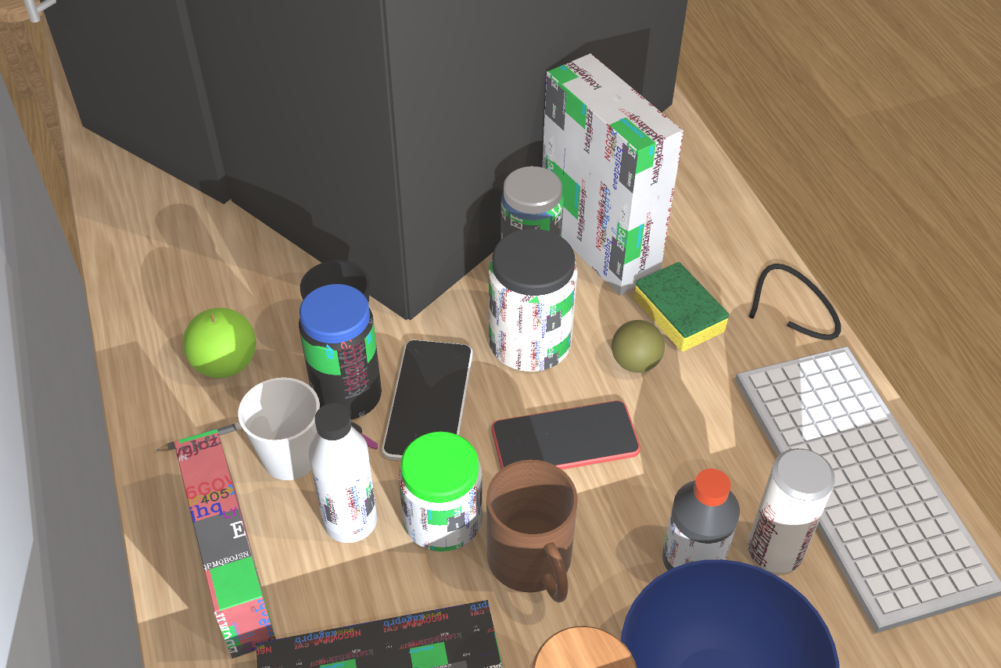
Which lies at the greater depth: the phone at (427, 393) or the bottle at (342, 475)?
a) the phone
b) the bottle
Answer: a)
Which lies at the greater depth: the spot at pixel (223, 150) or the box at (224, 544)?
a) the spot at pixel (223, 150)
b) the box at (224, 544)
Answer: a)
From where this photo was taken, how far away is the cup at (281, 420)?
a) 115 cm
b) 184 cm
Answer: a)
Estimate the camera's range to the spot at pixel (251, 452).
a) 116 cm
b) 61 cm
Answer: a)
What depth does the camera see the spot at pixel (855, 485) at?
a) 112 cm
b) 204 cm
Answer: a)
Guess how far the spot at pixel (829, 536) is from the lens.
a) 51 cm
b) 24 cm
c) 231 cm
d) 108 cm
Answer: d)
